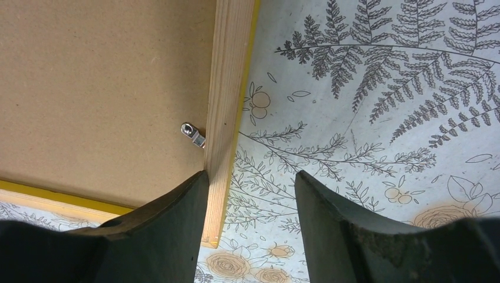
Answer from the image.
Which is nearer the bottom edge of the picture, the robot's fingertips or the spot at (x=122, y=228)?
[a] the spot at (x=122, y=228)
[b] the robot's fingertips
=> [a]
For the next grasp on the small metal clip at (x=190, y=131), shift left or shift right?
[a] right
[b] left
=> [b]
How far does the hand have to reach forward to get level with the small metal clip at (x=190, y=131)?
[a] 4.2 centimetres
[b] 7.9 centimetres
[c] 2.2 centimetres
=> [c]
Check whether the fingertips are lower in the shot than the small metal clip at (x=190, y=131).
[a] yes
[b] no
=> [a]
